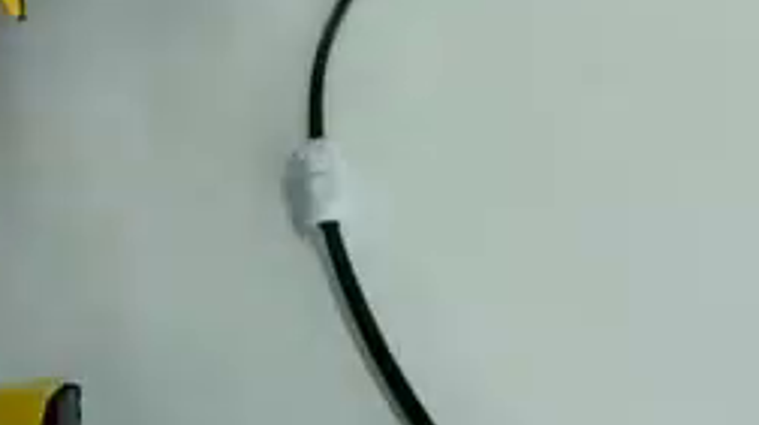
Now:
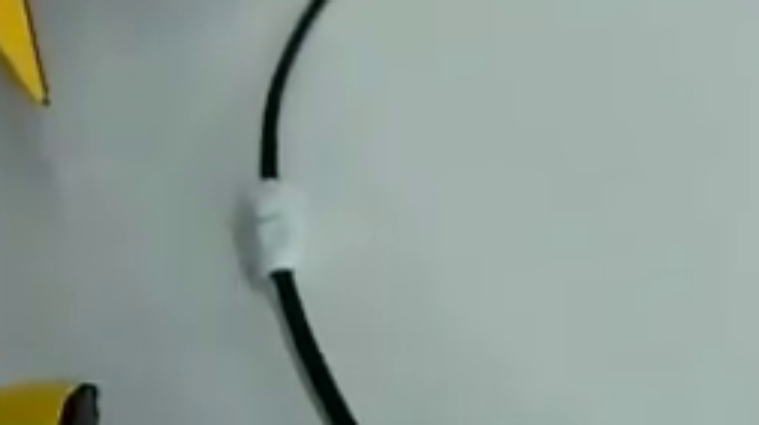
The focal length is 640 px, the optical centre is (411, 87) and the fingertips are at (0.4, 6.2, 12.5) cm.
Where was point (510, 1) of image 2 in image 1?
out of view
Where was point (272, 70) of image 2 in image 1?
[317, 38]
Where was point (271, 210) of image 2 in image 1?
[319, 167]
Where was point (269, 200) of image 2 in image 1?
[317, 157]
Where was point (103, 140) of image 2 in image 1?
[144, 93]
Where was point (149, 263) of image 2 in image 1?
[199, 213]
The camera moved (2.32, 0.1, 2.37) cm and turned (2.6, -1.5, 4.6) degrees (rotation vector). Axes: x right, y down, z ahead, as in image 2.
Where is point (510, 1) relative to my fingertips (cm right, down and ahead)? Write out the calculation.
In image 1: out of view, so can't triangulate
Estimated depth: about 30.5 cm
Right of the camera = (x - centre x) * depth / focal length = (510 - 411) * 30.5 / 640 = 4.7 cm
Down from the camera = (y - centre y) * depth / focal length = (1 - 87) * 30.5 / 640 = -4.1 cm
From the fingertips = (right, down, depth) - fingertips = (4.7, -4.1, 30.5) - (0.4, 6.2, 12.5) = (4.3, -10.3, 18.0) cm
Is that point where the fingertips would close? no
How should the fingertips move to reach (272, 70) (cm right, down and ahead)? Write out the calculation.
In image 1: (317, 38)
Lens distortion: small
With the camera's turn undone = (317, 38) rotated by (-2.6, 1.5, -4.6) degrees = (332, 74)
Shift in x = 332 - 272 = 60 px
Pixels from centre = 332 - 411 = -79 px
Depth = (focal length * move right - pixels from centre * move ahead) / shift = (640 * 2.32 - (-79) * 2.37) / 60 = (1484.8 - (-187.23)) / 60 = 1672.03 / 60 = 27.9 cm
Right of the camera = (x - centre x) * depth / focal length = (272 - 411) * 27.9 / 640 = -6.1 cm
Down from the camera = (y - centre y) * depth / focal length = (70 - 87) * 27.9 / 640 = -0.7 cm
From the fingertips = (right, down, depth) - fingertips = (-6.1, -0.7, 27.9) - (0.4, 6.2, 12.5) = (-6.5, -6.9, 15.4) cm
Is that point where the fingertips would close? no
